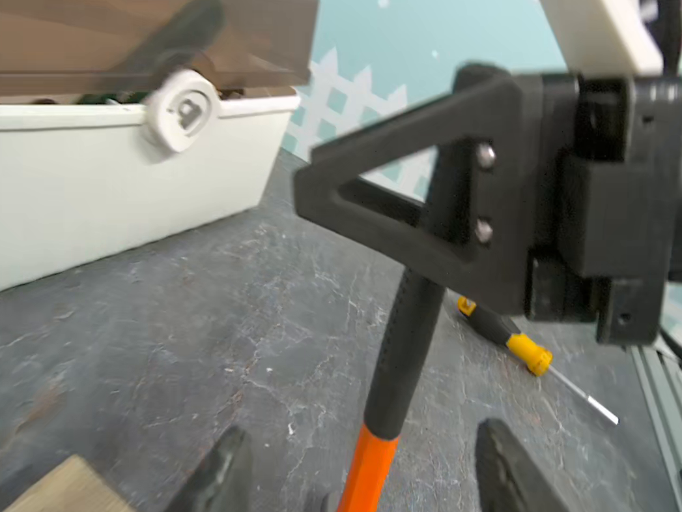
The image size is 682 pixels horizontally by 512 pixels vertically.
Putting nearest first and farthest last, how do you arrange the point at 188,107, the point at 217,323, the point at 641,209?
the point at 641,209
the point at 188,107
the point at 217,323

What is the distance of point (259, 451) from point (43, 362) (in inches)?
5.58

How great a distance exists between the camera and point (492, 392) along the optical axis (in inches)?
16.41

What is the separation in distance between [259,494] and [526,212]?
22.8 centimetres

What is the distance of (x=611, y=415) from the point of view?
45.3cm

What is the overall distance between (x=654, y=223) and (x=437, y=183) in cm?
6.0

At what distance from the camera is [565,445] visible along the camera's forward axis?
1.304 feet

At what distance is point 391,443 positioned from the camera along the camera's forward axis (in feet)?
0.538

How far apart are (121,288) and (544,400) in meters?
0.393

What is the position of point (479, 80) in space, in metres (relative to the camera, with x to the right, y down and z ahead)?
(0.041, -0.049, 0.123)

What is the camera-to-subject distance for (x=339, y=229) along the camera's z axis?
0.145 metres

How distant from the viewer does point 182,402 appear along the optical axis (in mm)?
299

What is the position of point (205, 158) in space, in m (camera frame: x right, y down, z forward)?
(-0.113, -0.078, 0.368)

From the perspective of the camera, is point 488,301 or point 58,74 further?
point 58,74

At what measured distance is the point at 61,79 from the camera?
24.0cm

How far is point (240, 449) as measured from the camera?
10.3cm

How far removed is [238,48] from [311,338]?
230 millimetres

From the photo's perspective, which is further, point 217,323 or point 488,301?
point 217,323

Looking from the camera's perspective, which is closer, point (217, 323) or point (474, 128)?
point (474, 128)

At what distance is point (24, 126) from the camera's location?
232 mm

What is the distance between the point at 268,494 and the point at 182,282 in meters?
0.177

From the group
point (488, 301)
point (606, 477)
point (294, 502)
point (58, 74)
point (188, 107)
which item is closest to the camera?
point (488, 301)

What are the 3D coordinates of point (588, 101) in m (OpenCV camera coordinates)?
(0.067, -0.039, 0.112)
